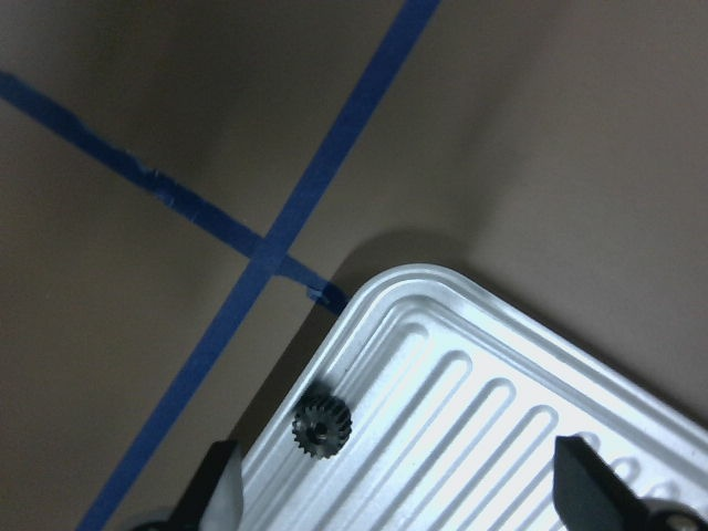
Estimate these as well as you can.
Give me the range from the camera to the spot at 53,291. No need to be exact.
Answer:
20cm
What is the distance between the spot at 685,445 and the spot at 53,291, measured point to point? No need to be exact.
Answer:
25cm
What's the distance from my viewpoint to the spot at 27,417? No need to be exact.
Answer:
22cm
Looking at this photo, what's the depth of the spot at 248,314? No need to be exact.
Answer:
20cm
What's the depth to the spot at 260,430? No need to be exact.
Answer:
21cm
